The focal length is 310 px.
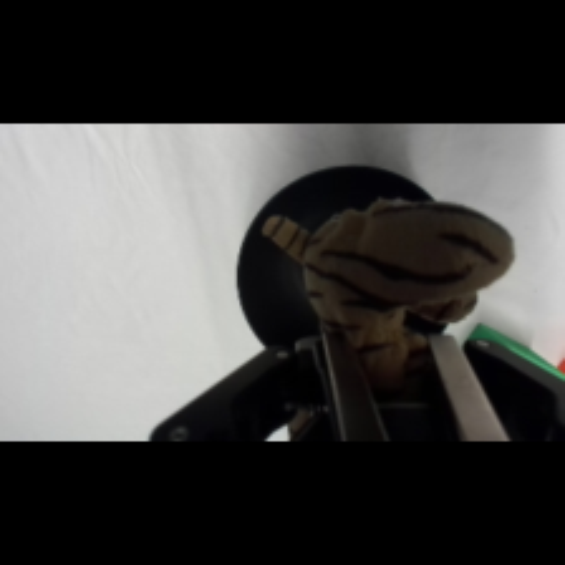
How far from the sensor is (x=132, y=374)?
0.359 metres

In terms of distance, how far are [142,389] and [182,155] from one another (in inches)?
10.57

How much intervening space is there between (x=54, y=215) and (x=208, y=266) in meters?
0.175

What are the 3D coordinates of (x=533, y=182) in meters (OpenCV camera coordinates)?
(0.211, -0.088, 0.258)

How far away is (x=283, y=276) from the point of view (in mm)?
295

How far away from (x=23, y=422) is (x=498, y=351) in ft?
1.748

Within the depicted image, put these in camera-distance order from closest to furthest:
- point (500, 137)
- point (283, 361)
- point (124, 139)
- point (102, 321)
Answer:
point (283, 361), point (500, 137), point (124, 139), point (102, 321)

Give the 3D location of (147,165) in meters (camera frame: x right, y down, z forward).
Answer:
(-0.133, -0.119, 0.298)

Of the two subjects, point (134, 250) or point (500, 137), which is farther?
point (134, 250)

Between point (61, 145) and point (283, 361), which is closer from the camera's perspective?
point (283, 361)

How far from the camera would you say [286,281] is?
0.296 meters

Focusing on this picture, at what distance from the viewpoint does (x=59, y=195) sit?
31.8 centimetres

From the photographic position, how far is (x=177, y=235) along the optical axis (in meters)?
0.311

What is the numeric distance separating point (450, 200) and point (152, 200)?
0.923ft

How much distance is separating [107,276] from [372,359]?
32.0 centimetres

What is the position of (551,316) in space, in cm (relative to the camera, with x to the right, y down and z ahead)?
(24.7, 2.8, 28.2)

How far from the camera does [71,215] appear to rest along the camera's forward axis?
32.1 centimetres

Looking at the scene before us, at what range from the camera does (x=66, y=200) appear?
1.044 feet

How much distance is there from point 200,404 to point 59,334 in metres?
0.363

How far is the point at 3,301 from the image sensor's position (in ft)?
1.178

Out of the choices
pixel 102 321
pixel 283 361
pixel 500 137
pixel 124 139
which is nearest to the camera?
pixel 283 361

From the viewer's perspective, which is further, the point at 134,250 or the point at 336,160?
the point at 134,250

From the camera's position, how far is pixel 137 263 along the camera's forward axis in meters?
0.324
